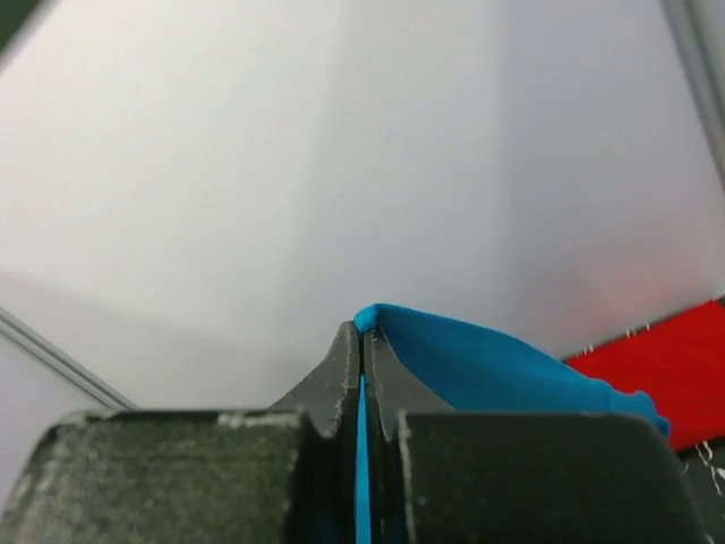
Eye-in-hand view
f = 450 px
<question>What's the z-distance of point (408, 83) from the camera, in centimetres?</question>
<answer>58.5</answer>
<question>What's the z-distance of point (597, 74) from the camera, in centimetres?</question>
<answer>56.2</answer>
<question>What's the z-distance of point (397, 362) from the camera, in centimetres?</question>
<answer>10.9</answer>
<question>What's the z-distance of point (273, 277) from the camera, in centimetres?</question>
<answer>77.6</answer>
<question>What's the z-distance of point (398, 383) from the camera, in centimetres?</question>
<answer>9.4</answer>
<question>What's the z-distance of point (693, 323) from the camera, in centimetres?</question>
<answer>69.9</answer>
